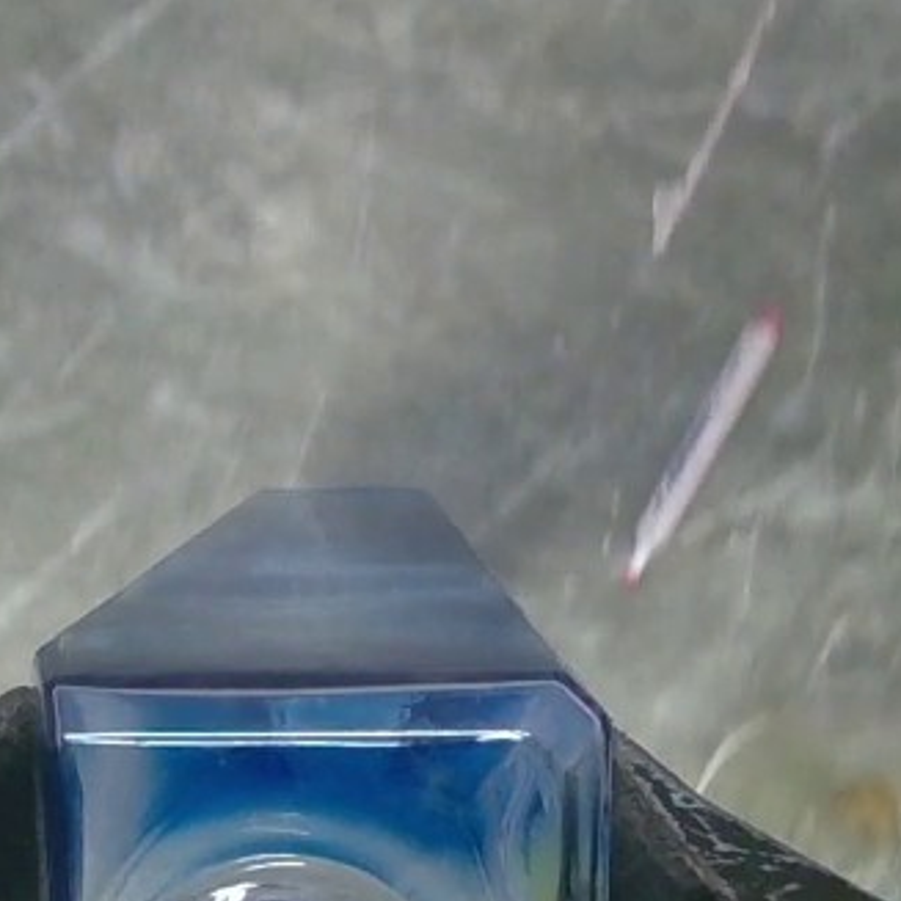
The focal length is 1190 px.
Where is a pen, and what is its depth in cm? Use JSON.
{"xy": [759, 337], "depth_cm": 43.5}
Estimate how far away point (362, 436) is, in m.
0.443
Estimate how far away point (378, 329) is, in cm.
44.3
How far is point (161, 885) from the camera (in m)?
0.120
